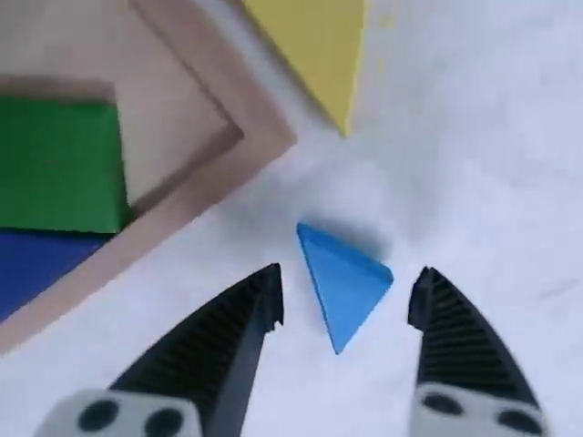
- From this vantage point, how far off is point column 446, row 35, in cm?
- It's about 10.9 cm away.
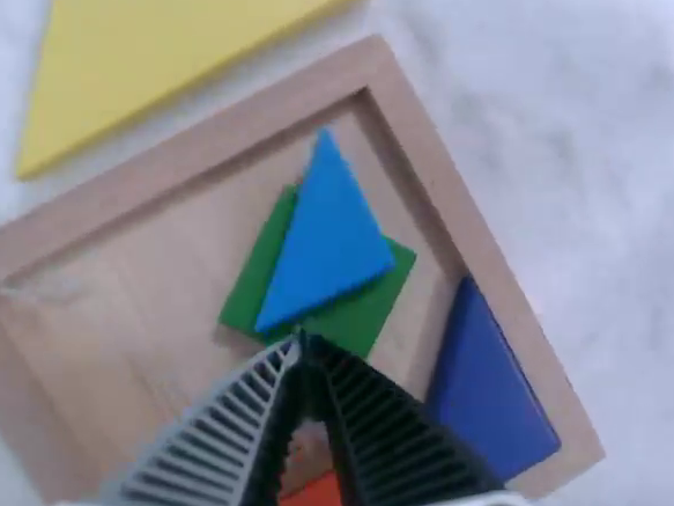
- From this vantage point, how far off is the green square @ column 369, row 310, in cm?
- It's about 12.6 cm away.
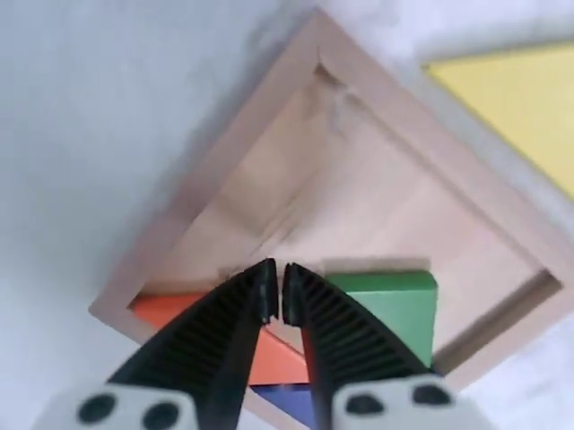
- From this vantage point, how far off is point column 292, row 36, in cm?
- It's about 10.6 cm away.
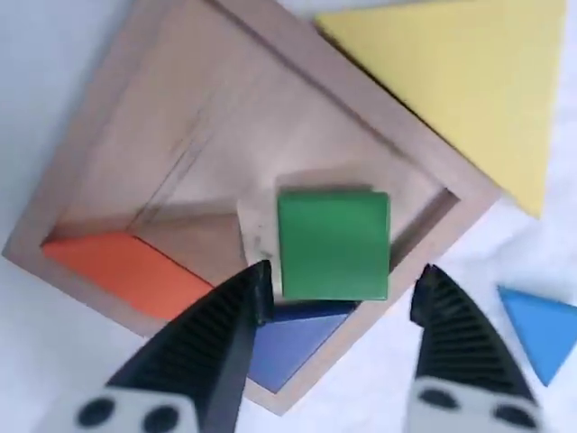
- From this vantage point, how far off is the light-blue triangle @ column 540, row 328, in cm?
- It's about 14.8 cm away.
